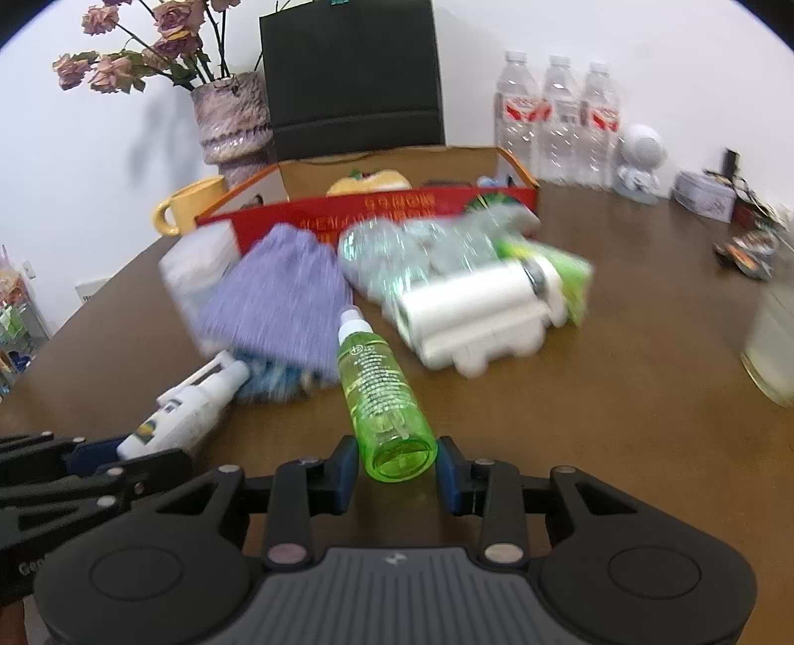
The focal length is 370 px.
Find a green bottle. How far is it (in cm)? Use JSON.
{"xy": [395, 437], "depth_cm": 12.4}
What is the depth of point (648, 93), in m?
0.392
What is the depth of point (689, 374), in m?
0.192
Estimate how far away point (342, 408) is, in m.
0.203
